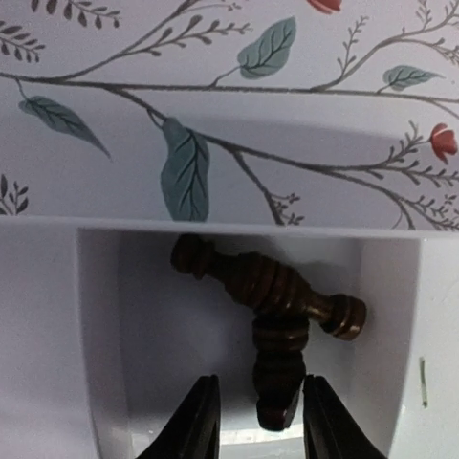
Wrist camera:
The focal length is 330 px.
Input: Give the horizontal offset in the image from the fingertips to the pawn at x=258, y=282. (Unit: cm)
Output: Left: 0.1 cm
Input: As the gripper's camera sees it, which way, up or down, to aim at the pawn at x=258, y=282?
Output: Up
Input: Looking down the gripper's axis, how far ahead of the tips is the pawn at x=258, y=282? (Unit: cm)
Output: ~0.9 cm
